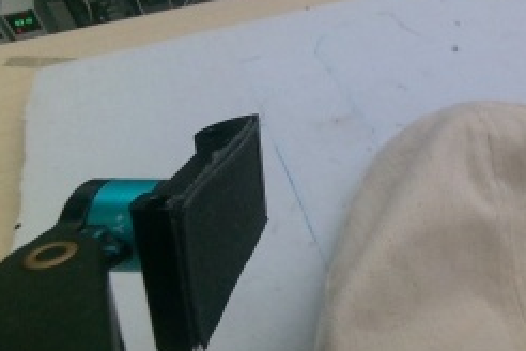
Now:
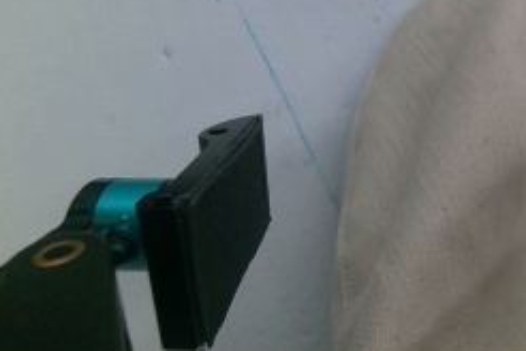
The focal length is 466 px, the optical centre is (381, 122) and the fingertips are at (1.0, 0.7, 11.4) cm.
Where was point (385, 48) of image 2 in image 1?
[371, 165]
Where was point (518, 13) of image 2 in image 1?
[450, 137]
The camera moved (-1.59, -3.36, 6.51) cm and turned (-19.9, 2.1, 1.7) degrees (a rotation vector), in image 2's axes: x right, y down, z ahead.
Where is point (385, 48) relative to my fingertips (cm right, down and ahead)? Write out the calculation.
In image 1: (371, 165)
Lens distortion: small
Without the rotation = (371, 165) rotated by (19.9, -2.1, -1.7) degrees = (352, 1)
Disparity in y = 1 − 48 = -47 px
Pixels from centre = 1 − 122 = -121 px
Depth = (focal length × move down − pixels from centre × move ahead) / disparity = (466 × (-3.36) − (-121) × 6.51) / (-47) = (-1565.76 − (-787.71)) / (-47) = -778.05 / (-47) = 16.6 cm
Right of the camera = (x − centre x) × depth / focal length = (385 − 381) × 16.6 / 466 = 0.1 cm
Down from the camera = (y − centre y) × depth / focal length = (48 − 122) × 16.6 / 466 = -2.6 cm
Offset = (right, down, depth) − fingertips = (0.1, -2.6, 16.6) − (1.0, 0.7, 11.4) = (-0.9, -3.3, 5.2) cm
Between the fingers? no
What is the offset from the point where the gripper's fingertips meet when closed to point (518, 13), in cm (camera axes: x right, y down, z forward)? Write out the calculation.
In image 1: (450, 137)
Lens distortion: small
Without the rotation = (450, 137) rotated by (19.9, -2.1, -1.7) degrees = (434, -32)
Disparity in x = 434 − 518 = -84 px
Pixels from centre = 434 − 381 = 53 px
Depth = (focal length × move right − pixels from centre × move ahead) / disparity = (466 × (-1.59) − 53 × 6.51) / (-84) = (-740.94 − 345.03) / (-84) = -1085.97 / (-84) = 12.9 cm
Right of the camera = (x − centre x) × depth / focal length = (518 − 381) × 12.9 / 466 = 3.8 cm
Down from the camera = (y − centre y) × depth / focal length = (13 − 122) × 12.9 / 466 = -3.0 cm
Offset = (right, down, depth) − fingertips = (3.8, -3.0, 12.9) − (1.0, 0.7, 11.4) = (2.8, -3.7, 1.5) cm
Between the fingers? no
